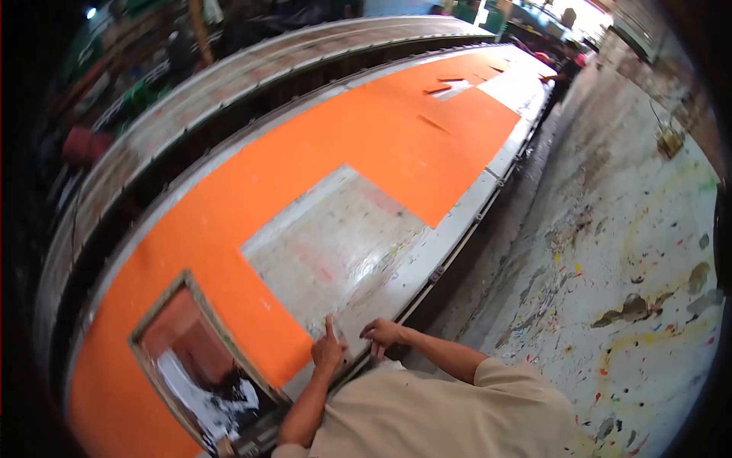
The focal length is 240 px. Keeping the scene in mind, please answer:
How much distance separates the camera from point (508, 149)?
3.755 feet

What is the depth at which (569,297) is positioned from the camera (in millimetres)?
600

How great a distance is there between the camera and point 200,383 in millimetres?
493

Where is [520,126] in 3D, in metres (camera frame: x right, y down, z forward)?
(0.987, -0.737, 1.236)

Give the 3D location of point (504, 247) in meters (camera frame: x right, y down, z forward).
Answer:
(1.026, 0.096, 1.643)

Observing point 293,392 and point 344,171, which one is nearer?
point 293,392

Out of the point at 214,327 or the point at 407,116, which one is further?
the point at 407,116

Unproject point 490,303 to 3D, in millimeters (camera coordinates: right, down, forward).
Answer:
(721, 417, 1280)

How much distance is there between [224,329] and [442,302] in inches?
55.34

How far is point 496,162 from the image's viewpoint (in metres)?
1.079

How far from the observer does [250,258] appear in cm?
76.3

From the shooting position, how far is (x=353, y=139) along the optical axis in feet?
3.282

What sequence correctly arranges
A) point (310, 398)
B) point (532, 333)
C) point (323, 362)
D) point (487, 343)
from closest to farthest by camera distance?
point (310, 398)
point (323, 362)
point (532, 333)
point (487, 343)

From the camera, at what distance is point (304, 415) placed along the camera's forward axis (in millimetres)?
373

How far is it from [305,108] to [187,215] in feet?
2.664

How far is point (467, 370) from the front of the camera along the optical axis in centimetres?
40.2

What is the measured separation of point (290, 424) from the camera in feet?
1.117

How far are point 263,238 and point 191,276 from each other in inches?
12.27

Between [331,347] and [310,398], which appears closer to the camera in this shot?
[310,398]

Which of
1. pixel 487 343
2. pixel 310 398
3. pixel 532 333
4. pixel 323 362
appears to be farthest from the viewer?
pixel 487 343

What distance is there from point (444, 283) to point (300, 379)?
4.499 ft

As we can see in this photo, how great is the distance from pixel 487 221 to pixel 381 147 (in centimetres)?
142.3

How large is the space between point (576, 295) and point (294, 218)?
1069mm
